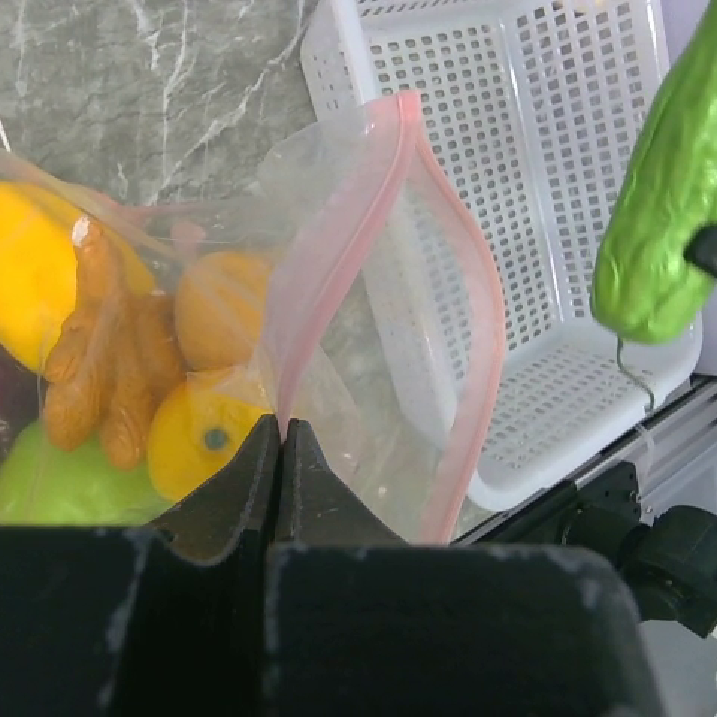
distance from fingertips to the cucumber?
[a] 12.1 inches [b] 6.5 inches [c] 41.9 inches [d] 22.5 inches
b
